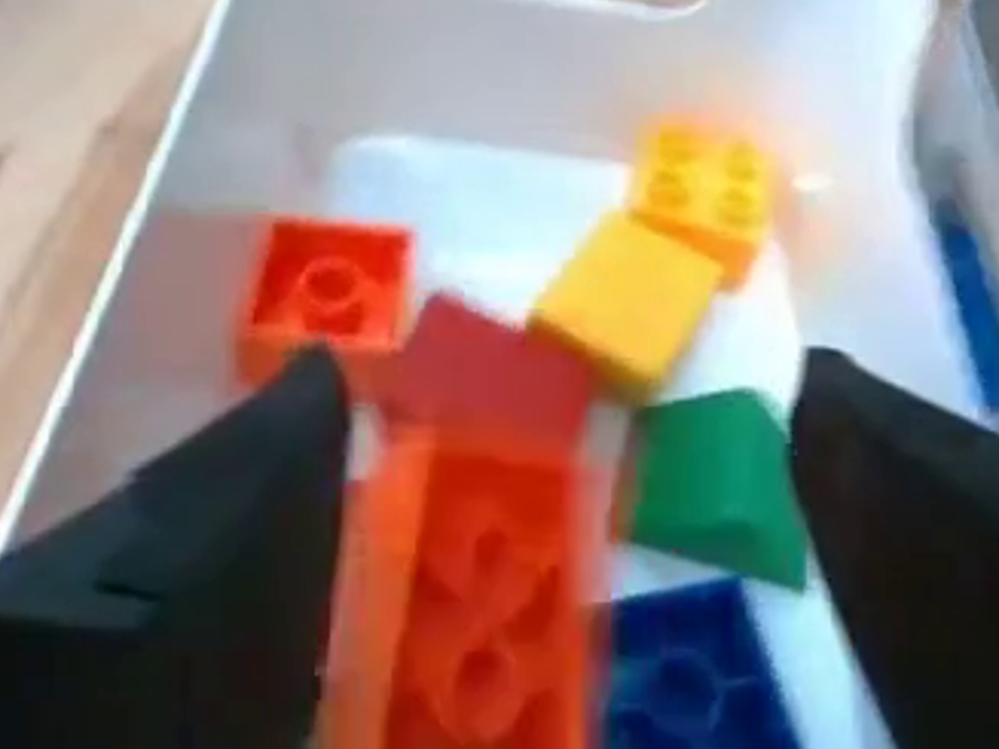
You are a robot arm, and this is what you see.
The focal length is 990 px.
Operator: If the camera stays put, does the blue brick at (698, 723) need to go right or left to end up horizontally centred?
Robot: left
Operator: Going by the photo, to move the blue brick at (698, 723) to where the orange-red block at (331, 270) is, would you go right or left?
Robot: left
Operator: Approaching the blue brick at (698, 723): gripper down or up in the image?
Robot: down
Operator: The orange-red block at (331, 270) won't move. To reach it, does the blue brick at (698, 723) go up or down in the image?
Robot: up
